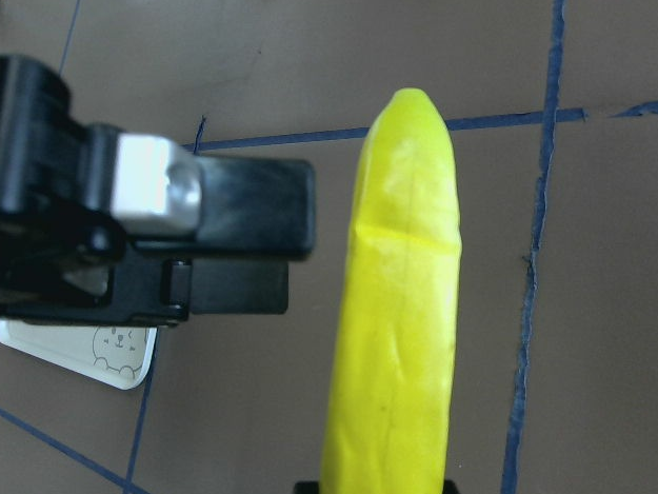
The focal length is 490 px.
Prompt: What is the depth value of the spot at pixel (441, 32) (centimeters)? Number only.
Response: 43.5

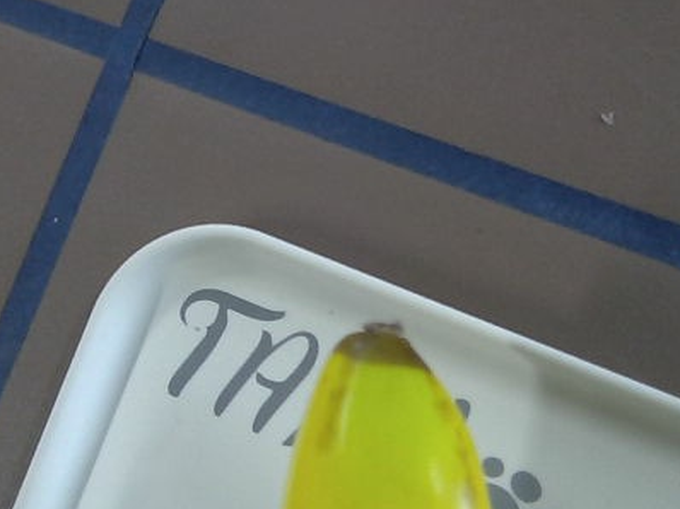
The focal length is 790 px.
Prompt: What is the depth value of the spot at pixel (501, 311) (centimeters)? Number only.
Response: 19.4

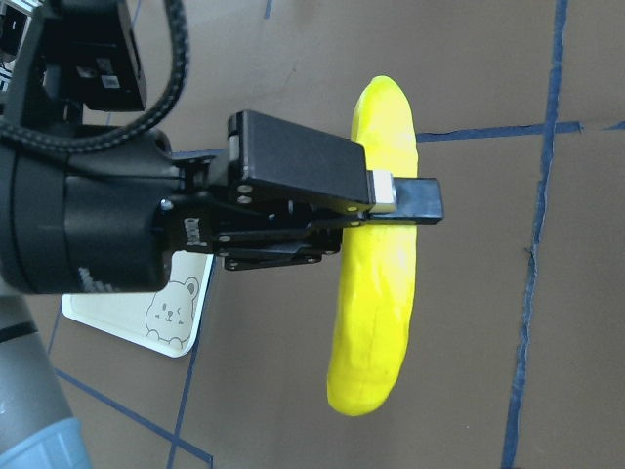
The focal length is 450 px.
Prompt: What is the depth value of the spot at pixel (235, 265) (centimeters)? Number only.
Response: 24.1

